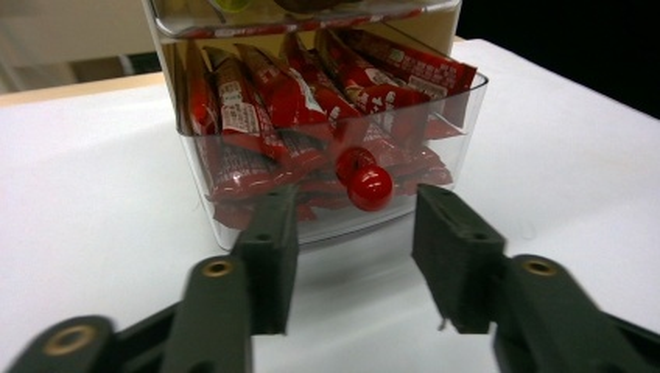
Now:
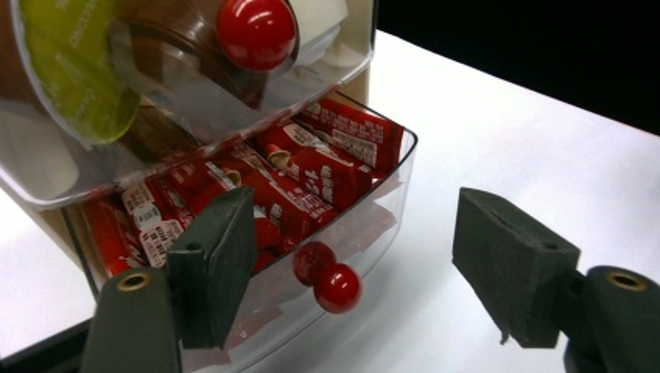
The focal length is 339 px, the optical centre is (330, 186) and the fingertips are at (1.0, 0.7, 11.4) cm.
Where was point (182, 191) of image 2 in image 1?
[265, 91]
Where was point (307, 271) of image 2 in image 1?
[346, 171]
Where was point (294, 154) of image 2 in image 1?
[367, 88]
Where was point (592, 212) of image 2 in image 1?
out of view
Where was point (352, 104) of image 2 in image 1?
[433, 53]
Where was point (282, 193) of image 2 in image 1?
[347, 106]
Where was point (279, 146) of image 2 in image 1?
[356, 82]
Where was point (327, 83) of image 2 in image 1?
[411, 7]
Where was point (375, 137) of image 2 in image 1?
[448, 81]
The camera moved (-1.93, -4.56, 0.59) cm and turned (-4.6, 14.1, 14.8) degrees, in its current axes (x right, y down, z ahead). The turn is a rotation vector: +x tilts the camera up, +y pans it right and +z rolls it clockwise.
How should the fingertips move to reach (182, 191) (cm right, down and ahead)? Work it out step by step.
Same point in image 1: (265, 91)
Lens distortion: small
Without the rotation = (265, 91) rotated by (4.6, -14.1, -14.8) degrees = (140, 85)
Parallax in y = 85 − 191 = -106 px
Pixels from centre = 85 − 186 = -101 px
Depth = (focal length × move down − pixels from centre × move ahead) / parallax = (339 × (-4.56) − (-101) × 0.59) / (-106) = (-1545.84 − (-59.59)) / (-106) = -1486.25 / (-106) = 14.0 cm
Right of the camera = (x − centre x) × depth / focal length = (182 − 330) × 14.0 / 339 = -6.1 cm
Down from the camera = (y − centre y) × depth / focal length = (191 − 186) × 14.0 / 339 = 0.2 cm
From the fingertips = (right, down, depth) − fingertips = (-6.1, 0.2, 14.0) − (1.0, 0.7, 11.4) = (-7.1, -0.5, 2.6) cm
Is that point where the fingertips would close? no
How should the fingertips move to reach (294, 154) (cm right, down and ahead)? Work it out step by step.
Same point in image 1: (367, 88)
Lens distortion: small
Without the rotation = (367, 88) rotated by (4.6, -14.1, -14.8) degrees = (253, 61)
Parallax in y = 61 − 154 = -93 px
Pixels from centre = 61 − 186 = -125 px
Depth = (focal length × move down − pixels from centre × move ahead) / parallax = (339 × (-4.56) − (-125) × 0.59) / (-93) = (-1545.84 − (-73.75)) / (-93) = -1472.09 / (-93) = 15.8 cm
Right of the camera = (x − centre x) × depth / focal length = (294 − 330) × 15.8 / 339 = -1.7 cm
Down from the camera = (y − centre y) × depth / focal length = (154 − 186) × 15.8 / 339 = -1.5 cm
From the fingertips = (right, down, depth) − fingertips = (-1.7, -1.5, 15.8) − (1.0, 0.7, 11.4) = (-2.7, -2.2, 4.4) cm
Is that point where the fingertips would close? no
